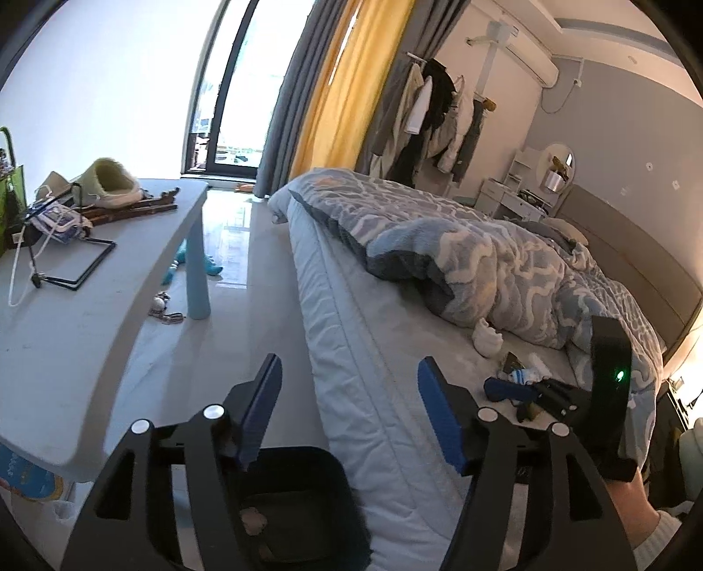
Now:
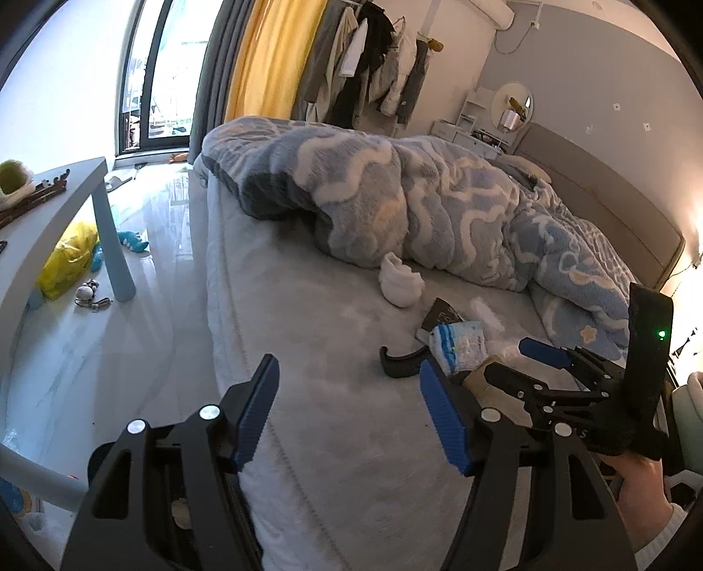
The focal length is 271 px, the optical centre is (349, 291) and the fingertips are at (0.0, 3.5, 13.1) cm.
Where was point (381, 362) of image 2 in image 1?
[485, 391]
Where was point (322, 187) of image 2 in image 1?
[454, 271]
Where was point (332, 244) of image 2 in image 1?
[448, 309]
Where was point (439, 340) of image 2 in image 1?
[516, 380]
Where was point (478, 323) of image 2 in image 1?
[535, 370]
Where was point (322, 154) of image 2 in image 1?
[455, 247]
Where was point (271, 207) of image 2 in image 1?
[402, 274]
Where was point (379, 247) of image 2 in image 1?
[477, 314]
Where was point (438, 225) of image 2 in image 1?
[513, 299]
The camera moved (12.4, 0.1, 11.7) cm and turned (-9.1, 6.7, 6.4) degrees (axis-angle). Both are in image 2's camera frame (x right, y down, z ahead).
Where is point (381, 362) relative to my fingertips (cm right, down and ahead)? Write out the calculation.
In image 1: (485, 391)
Lens distortion: too large to triangulate
Depth by eye ≈ 22.1 cm
Right of the camera ≈ 2.7 cm
Down from the camera ≈ 6.0 cm
From the fingertips = (right, down, depth) - fingertips = (2.7, 6.0, 22.1) - (0.0, 3.5, 13.1) = (2.7, 2.5, 9.0) cm
Between the fingers? no
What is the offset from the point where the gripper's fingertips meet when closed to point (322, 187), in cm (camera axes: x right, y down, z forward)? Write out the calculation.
In image 1: (454, 271)
Lens distortion: too large to triangulate
Depth by eye ≈ 24.9 cm
Right of the camera ≈ -2.6 cm
Down from the camera ≈ -10.1 cm
From the fingertips = (right, down, depth) - fingertips = (-2.6, -10.1, 24.9) - (0.0, 3.5, 13.1) = (-2.6, -13.6, 11.8) cm
Between the fingers? no
